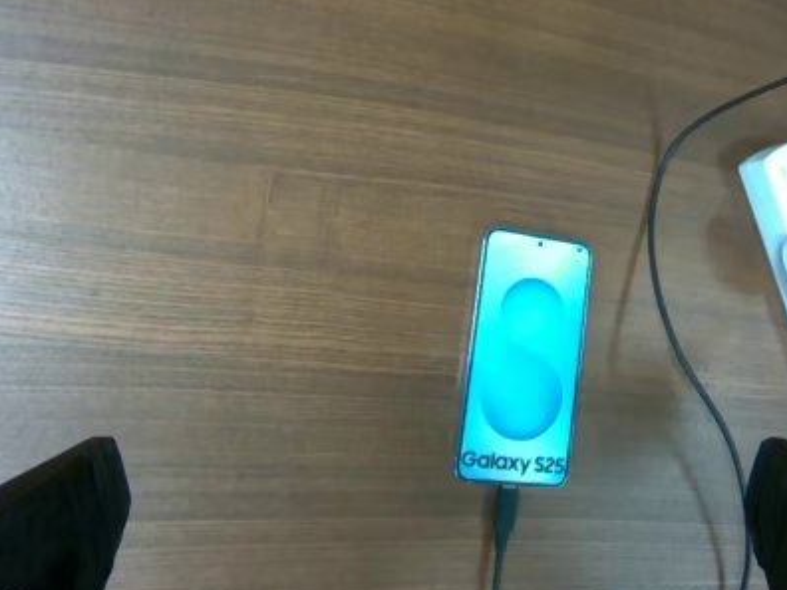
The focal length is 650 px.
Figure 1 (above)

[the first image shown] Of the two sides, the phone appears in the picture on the right.
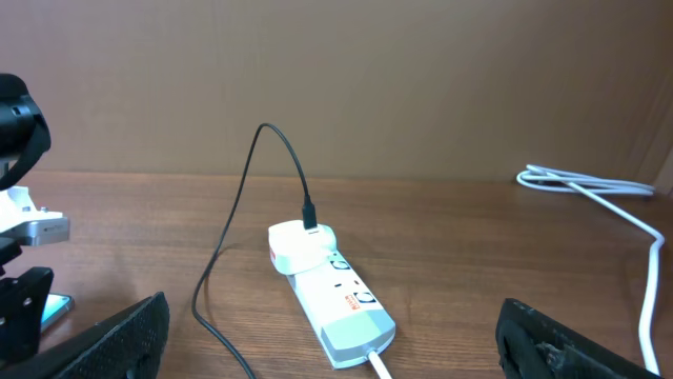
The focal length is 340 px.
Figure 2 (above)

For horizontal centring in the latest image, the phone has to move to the right.
